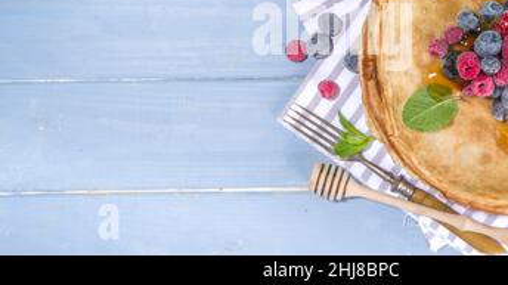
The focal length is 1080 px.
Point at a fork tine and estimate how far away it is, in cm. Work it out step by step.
Location: (309, 133)
Edge pixels: (284, 115), (334, 152)
Size in the image = sqrt((334 - 284)**2 + (152 - 115)**2) = 62 px
Actual size ~ 4.9 cm
Depth = focal length * actual size / size in the image = 1080 * 4.9 / 62 = 85.4 cm
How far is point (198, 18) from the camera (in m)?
0.883
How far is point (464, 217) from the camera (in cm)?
83.4
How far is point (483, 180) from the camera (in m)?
0.800
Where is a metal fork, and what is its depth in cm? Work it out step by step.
Location: (397, 183)
Edge pixels: (288, 110), (504, 251)
Size in the image = sqrt((504 - 288)**2 + (251 - 110)**2) = 258 px
Actual size ~ 20.3 cm
Depth = focal length * actual size / size in the image = 1080 * 20.3 / 258 = 85.0 cm
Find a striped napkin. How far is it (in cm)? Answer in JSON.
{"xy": [350, 104], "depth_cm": 85.8}
